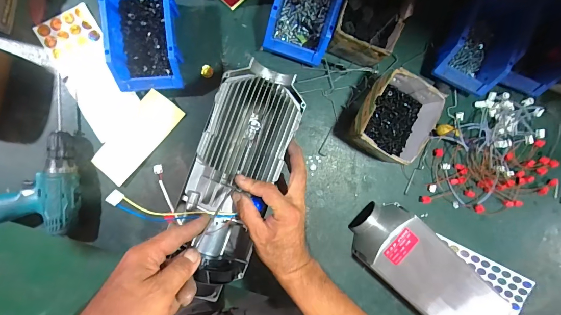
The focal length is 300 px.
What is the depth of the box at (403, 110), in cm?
57.7
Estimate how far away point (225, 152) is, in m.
0.41
